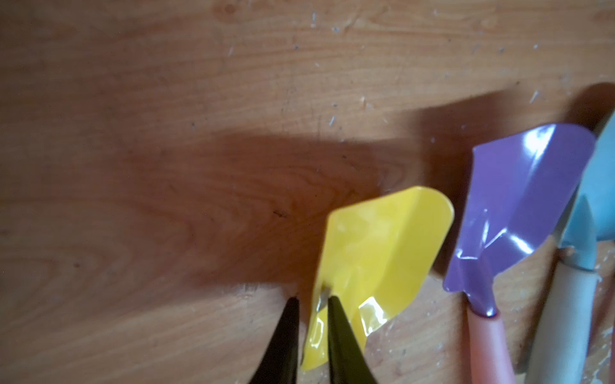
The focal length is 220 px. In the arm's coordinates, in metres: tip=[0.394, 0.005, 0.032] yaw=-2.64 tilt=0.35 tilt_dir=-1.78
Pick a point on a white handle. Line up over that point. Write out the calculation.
White handle: pixel (558, 355)
Going straight down, the gripper lands at: (304, 286)
Offset right in the picture ≈ 0.177 m
Offset up in the picture ≈ -0.073 m
Picture right, in the arm's axes = (cos(yaw), sin(yaw)) = (cos(-2.64), sin(-2.64)) = (-0.877, -0.481)
Picture up, in the arm's axes = (-sin(yaw), cos(yaw)) = (0.481, -0.877)
Move = offset right × picture right + offset up × picture up = 0.177 × (-0.877, -0.481) + (-0.073) × (0.481, -0.877) = (-0.190, -0.021) m
Target = tip + move = (0.394, 0.005) + (-0.190, -0.021) = (0.204, -0.016) m
Length of the move = √((-0.190)² + (-0.021)²) = 0.191 m
Lined up before moving (within 0.02 m)? 0.191 ≥ 0.02, so no
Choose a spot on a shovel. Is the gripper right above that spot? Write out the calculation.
Shovel: pixel (528, 167)
Going straight down, the gripper lands at: (304, 286)
Offset right in the picture ≈ 0.109 m
Offset up in the picture ≈ 0.055 m
Picture right, in the arm's axes = (cos(yaw), sin(yaw)) = (cos(-2.64), sin(-2.64)) = (-0.877, -0.481)
Picture up, in the arm's axes = (-sin(yaw), cos(yaw)) = (0.481, -0.877)
Move = offset right × picture right + offset up × picture up = 0.109 × (-0.877, -0.481) + 0.055 × (0.481, -0.877) = (-0.069, -0.101) m
Target = tip + move = (0.394, 0.005) + (-0.069, -0.101) = (0.325, -0.096) m
Length of the move = √((-0.069)² + (-0.101)²) = 0.122 m
Lined up (within 0.02 m)? 0.122 ≥ 0.02, so no
